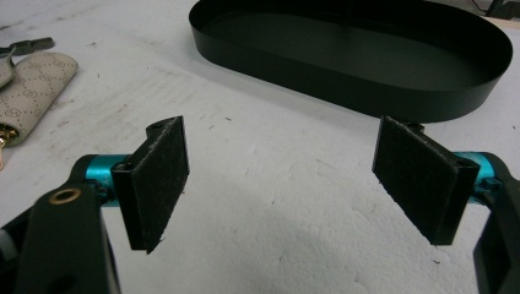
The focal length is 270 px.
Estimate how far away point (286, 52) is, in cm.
27.3
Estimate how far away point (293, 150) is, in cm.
18.3
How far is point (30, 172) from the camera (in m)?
0.186
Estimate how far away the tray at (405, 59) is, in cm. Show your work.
Actual size ≈ 26.3 cm
Edges: (193, 31), (503, 72)
Size in the image = sqrt((503 - 193)^2 + (72 - 31)^2) = 313 px
Distance = focal length * actual size / size in the image = 270 * 26.3 / 313 = 22.7 cm
